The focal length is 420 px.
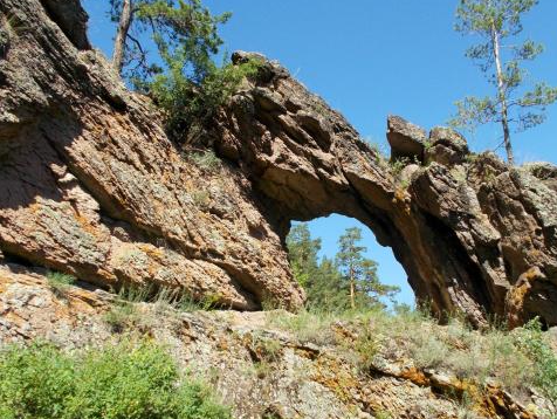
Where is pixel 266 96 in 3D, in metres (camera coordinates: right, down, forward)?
(-0.31, -3.18, 12.00)

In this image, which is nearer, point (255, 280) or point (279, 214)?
point (255, 280)

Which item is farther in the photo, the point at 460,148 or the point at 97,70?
the point at 460,148

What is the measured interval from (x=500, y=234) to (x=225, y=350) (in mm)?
8372

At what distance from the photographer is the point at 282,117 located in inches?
477

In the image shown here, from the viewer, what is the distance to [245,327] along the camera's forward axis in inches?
311

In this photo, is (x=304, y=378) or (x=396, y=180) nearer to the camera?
(x=304, y=378)

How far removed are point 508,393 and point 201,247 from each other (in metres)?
6.71

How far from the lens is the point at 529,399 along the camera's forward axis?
6.88m

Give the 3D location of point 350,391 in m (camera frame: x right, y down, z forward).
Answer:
(1.24, 3.12, 6.94)

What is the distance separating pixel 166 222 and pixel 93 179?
1.62m

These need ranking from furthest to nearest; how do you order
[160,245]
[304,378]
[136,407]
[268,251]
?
[268,251] → [160,245] → [304,378] → [136,407]

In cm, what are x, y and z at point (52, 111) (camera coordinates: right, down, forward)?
(-406, -175, 801)

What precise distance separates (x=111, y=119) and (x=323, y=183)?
581 centimetres

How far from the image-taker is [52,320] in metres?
6.38

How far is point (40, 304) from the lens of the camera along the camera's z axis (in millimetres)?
6459

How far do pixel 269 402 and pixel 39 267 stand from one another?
14.2ft

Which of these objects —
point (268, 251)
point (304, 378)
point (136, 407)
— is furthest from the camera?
point (268, 251)

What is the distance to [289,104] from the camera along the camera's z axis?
1225cm

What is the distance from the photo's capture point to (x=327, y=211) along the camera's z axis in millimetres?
13014

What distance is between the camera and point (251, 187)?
1194 cm

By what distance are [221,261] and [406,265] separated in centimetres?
639

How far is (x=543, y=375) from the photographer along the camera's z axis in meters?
6.59
